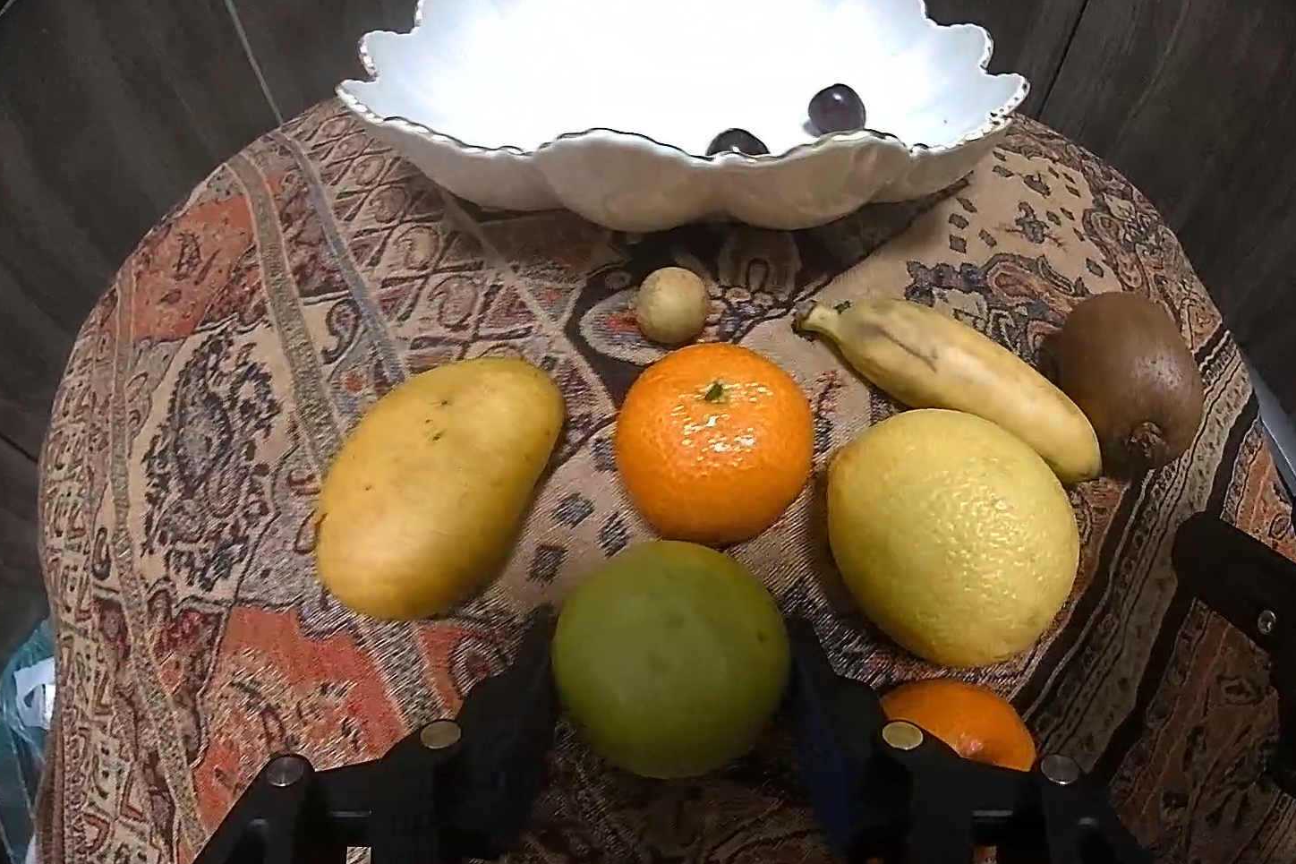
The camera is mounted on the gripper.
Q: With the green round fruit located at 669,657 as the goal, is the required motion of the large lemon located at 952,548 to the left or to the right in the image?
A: left
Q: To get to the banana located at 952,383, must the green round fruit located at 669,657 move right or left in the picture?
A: right
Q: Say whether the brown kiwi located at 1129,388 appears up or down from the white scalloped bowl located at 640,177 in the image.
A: down
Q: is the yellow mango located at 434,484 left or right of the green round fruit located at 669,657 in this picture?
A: left
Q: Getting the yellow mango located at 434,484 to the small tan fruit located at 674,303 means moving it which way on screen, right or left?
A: right
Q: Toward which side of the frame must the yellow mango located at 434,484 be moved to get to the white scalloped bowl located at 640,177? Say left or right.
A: right
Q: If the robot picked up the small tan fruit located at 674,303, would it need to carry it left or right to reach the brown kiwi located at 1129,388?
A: right
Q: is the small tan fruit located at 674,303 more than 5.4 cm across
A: no
